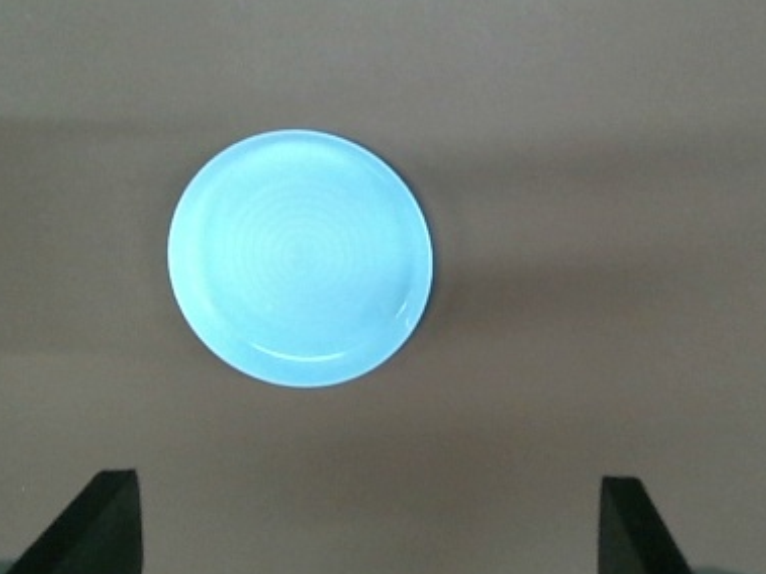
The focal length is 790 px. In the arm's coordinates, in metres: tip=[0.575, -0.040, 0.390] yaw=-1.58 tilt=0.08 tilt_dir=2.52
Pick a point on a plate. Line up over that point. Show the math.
Plate: at (300, 249)
Spot straight below the gripper: (433, 196)
Error right in the image ~ -0.095 m
Error up in the image ~ -0.036 m
Image right, in the arm's axes = (cos(yaw), sin(yaw)) = (cos(-1.58), sin(-1.58)) = (-0.009, -1.000)
Image up, in the arm's axes = (-sin(yaw), cos(yaw)) = (1.000, -0.009)
Move = error right * image right + error up * image up = -0.095 * (-0.009, -1.000) + (-0.036) * (1.000, -0.009) = (-0.035, 0.095) m
Target = tip + move = (0.575, -0.040) + (-0.035, 0.095) = (0.540, 0.055) m
Distance to move = sqrt((-0.035)**2 + 0.095**2) = 0.101 m
Lined up to begin with (within 0.02 m)? 0.101 >= 0.02, so no
